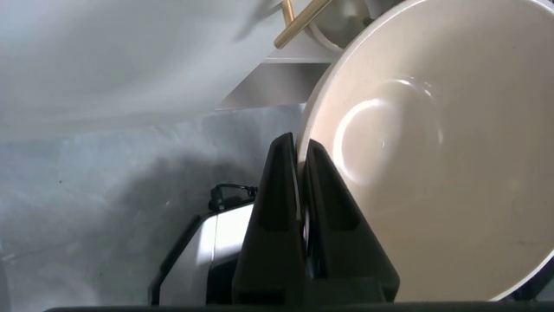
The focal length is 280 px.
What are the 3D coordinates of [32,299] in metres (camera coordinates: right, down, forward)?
(-0.496, 0.287, 0.579)

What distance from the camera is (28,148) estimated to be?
58.4 centimetres

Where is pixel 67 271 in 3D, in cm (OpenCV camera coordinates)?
(-44.7, 24.3, 61.0)

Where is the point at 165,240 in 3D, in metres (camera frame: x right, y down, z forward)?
(-0.274, 0.204, 0.713)

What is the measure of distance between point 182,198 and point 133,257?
0.176 meters

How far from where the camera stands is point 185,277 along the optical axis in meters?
0.521

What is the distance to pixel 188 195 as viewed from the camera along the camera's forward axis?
0.749 metres

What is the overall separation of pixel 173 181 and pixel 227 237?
259 mm

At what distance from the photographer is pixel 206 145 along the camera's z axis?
0.782 m

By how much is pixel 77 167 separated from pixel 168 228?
0.813 feet

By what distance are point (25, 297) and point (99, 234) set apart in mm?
169

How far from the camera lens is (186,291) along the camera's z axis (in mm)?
520

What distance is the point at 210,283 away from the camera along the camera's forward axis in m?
0.540

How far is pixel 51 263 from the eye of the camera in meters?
0.597

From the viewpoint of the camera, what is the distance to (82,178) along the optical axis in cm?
63.0

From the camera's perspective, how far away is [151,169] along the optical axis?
70.4cm

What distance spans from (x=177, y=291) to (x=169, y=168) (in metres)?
0.317

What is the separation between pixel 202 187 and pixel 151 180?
0.423 ft
